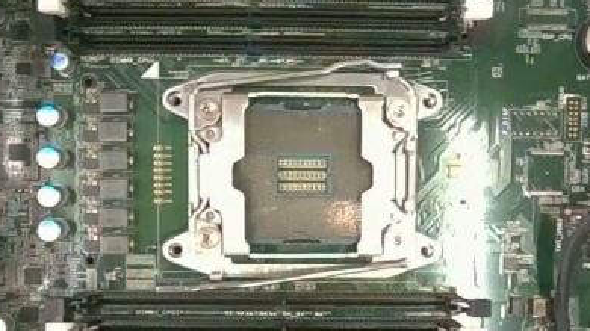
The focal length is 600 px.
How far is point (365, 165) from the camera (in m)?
0.223
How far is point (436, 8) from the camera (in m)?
0.220
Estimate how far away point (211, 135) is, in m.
0.222
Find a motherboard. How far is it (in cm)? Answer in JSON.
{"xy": [217, 176], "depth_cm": 21.8}
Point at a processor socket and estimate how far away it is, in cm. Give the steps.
Pixel: (300, 154)
Endpoints: (190, 171), (416, 169)
Size in the image = √((416 − 190)² + (171 − 169)²) = 226 px
Real size ≈ 8.4 cm
Distance = focal length × real size ÷ size in the image = 600 × 8.4 ÷ 226 = 22.3 cm
